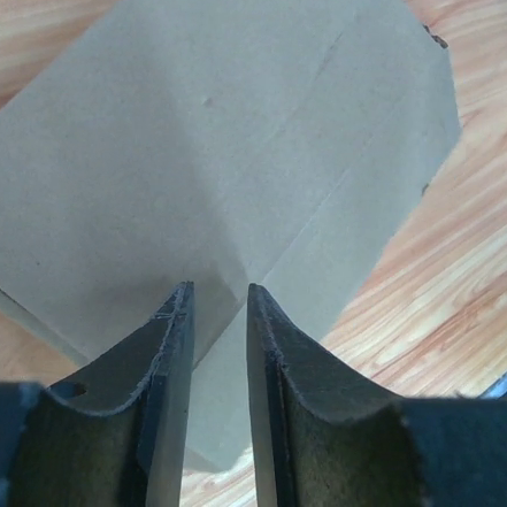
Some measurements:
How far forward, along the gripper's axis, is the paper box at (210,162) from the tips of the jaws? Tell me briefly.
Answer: 1.5 in or so.
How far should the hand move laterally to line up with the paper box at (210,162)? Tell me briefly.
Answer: Just about 0.1 in to the left.
